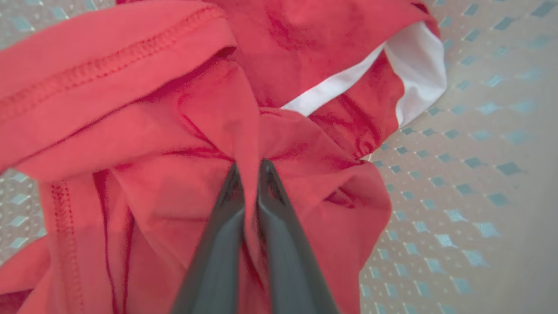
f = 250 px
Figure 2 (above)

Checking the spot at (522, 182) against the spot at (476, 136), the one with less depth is the spot at (522, 182).
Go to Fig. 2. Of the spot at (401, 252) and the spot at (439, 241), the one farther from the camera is the spot at (401, 252).
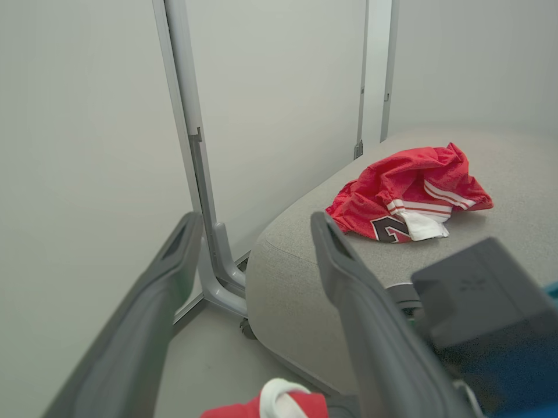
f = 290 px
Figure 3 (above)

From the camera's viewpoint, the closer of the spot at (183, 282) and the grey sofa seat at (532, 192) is the spot at (183, 282).
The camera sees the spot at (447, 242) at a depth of 41 centimeters.
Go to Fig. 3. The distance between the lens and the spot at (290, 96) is 92 centimeters.
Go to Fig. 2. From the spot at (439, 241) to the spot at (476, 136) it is 5 centimeters.
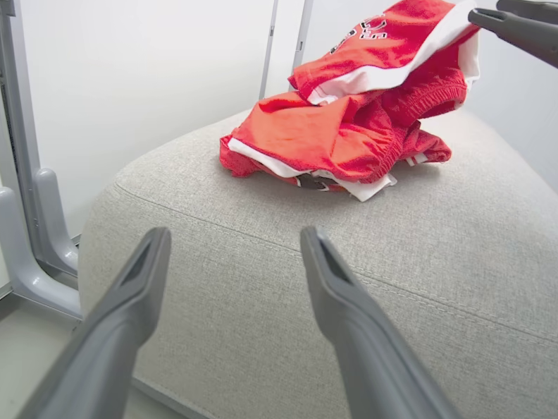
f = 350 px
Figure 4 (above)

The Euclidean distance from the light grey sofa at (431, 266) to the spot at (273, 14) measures 131 centimeters.
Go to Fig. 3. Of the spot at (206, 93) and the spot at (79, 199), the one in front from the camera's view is the spot at (79, 199).
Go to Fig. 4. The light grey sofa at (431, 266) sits 27 centimeters from the camera.
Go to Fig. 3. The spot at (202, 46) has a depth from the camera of 59 centimeters.
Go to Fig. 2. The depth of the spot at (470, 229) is 11 centimeters.
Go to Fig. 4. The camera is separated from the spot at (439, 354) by 25 centimeters.
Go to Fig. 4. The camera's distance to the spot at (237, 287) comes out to 29 centimeters.
